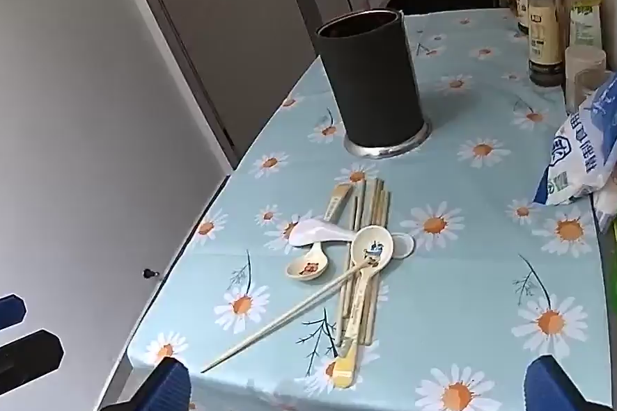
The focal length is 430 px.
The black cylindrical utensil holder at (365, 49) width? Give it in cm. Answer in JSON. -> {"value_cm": 10.0}
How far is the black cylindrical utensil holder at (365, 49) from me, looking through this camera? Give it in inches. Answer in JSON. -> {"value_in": 17.2}
